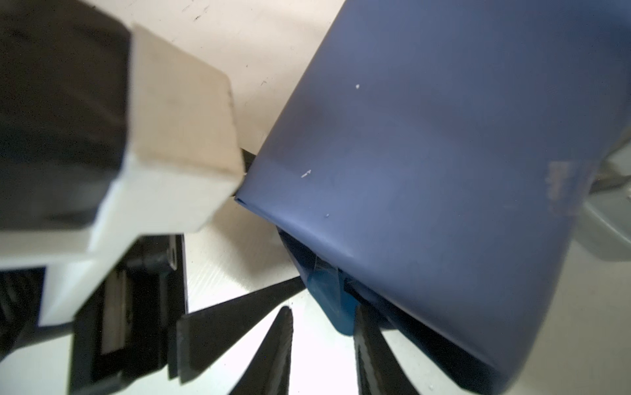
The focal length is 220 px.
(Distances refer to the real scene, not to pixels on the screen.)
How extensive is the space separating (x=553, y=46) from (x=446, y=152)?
6.6cm

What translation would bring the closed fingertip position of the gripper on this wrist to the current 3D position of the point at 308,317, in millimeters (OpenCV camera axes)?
(-10, 38, 71)

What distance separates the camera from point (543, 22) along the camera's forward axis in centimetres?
9.9

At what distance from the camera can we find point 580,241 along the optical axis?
5.49 inches

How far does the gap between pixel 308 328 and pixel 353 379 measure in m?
0.043

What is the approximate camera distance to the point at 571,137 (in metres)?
0.087

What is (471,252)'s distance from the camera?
83mm

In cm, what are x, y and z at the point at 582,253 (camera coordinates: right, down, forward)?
(16.7, 3.7, 14.1)

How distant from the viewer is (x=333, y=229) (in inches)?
3.72

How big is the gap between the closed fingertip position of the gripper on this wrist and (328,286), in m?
0.018

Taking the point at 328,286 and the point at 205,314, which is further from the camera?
the point at 328,286

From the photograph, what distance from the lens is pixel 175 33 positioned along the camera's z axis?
0.258 meters

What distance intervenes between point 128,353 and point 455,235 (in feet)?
0.429

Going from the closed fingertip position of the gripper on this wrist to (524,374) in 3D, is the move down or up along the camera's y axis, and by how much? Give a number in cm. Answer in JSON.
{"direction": "down", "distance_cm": 5.4}

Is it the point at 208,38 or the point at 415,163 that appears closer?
the point at 415,163

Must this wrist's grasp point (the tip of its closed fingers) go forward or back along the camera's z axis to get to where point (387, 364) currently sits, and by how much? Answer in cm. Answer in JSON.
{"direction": "back", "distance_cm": 2.7}

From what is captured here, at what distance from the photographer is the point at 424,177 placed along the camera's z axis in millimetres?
92

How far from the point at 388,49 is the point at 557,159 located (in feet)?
0.275

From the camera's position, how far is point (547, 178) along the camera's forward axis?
85mm

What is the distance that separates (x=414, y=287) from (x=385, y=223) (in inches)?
0.97

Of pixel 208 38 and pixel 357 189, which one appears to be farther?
pixel 208 38

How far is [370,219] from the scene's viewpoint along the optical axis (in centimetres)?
9.3

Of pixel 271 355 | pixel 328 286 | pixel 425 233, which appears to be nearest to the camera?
pixel 271 355

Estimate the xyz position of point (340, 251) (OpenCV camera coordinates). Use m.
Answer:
(0.007, 0.023, 0.092)

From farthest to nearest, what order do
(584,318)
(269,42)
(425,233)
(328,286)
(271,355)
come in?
(269,42) → (584,318) → (328,286) → (425,233) → (271,355)

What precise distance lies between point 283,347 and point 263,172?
68 millimetres

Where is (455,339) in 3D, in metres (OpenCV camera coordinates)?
(0.047, 0.050, 0.079)
